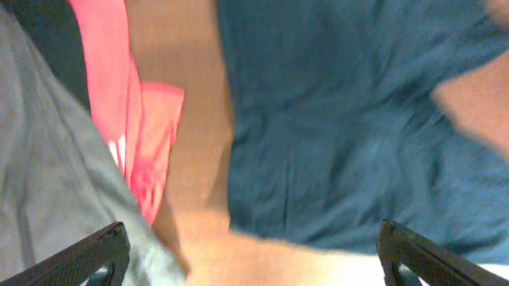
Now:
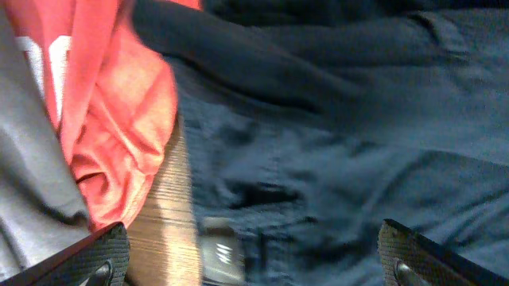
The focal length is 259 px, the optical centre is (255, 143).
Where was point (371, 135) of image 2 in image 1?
[245, 145]
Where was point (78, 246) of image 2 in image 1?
on the gripper
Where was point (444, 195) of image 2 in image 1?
[285, 161]
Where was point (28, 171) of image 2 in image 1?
[116, 190]
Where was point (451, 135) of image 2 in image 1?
[275, 137]
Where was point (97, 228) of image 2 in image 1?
[143, 212]
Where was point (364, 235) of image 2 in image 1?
[259, 188]
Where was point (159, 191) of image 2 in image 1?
[166, 193]
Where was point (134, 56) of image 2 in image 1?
[147, 140]
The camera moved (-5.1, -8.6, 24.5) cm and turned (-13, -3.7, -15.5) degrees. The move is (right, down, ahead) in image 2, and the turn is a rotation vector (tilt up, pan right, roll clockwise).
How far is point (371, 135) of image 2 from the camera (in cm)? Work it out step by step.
Match in image 1: (245, 145)
Lens distortion: small
Corrected for the turn = (245, 145) rotated by (13, 3.7, 15.5) degrees = (269, 85)
Shift in x = 269 − 371 = -102 px
Pixels from centre = 269 − 255 = 14 px
Depth = (focal length × move right − pixels from centre × move ahead) / shift = (259 × (-5.1) − 14 × 24.5) / (-102) = (-1320.9 − 343) / (-102) = -1663.9 / (-102) = 16.3 cm
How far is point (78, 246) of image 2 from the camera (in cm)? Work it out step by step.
Match in image 1: it moves with the camera, so can't triangulate
Estimated depth ≈ 7.3 cm
